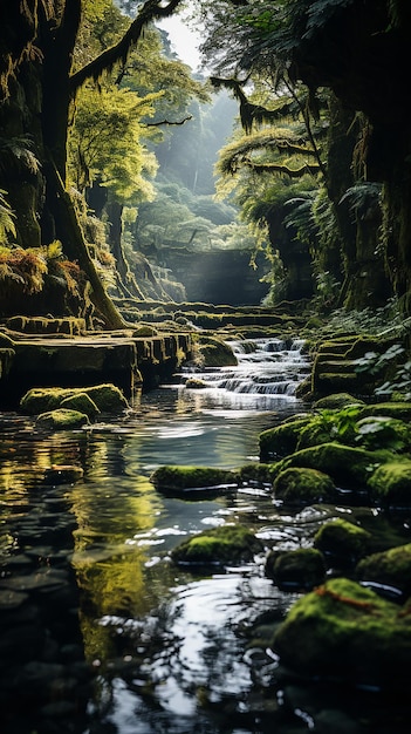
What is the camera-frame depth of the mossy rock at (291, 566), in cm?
334.2
